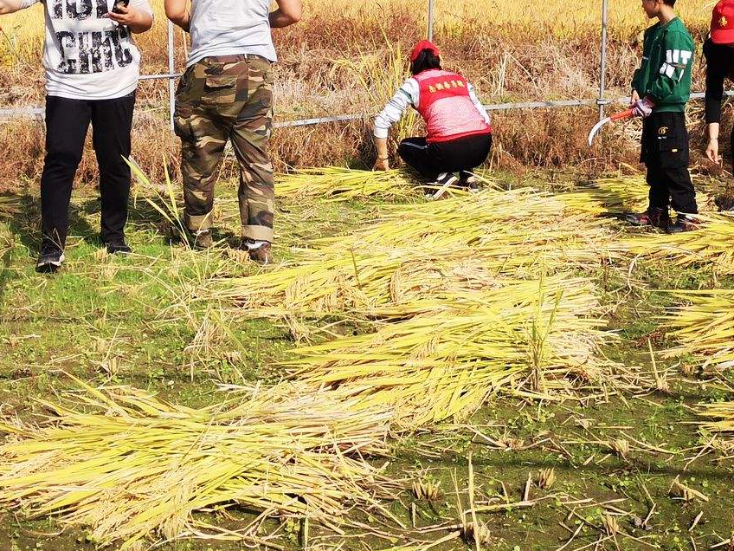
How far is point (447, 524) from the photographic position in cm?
346

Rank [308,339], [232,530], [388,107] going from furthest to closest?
[388,107] > [308,339] > [232,530]

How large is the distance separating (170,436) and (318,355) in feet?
3.48

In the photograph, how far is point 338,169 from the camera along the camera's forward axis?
835 centimetres

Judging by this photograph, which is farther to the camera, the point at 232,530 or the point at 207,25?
the point at 207,25

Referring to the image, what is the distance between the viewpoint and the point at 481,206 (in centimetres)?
699

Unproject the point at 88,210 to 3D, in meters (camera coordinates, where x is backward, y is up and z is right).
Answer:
(-7.25, 0.45, -1.94)

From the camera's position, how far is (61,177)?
557 cm

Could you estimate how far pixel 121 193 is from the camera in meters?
5.88

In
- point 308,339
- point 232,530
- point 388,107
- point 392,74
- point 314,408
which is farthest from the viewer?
point 392,74

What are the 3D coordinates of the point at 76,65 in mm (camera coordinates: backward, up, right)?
(-5419, 1103, -1535)

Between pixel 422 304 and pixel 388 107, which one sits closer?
pixel 422 304

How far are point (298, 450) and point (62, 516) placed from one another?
0.81 m

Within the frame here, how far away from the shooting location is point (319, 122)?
28.8 feet

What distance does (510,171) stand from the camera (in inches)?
344

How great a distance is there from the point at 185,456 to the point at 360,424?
722 millimetres

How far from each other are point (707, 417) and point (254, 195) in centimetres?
269

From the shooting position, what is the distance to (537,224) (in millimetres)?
6818

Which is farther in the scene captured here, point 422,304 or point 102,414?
point 422,304

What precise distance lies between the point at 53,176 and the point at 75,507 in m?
2.58

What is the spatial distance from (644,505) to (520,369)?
1030 millimetres

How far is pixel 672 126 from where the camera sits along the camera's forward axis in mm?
6564

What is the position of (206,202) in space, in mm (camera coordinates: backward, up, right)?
(-6051, 422, -926)
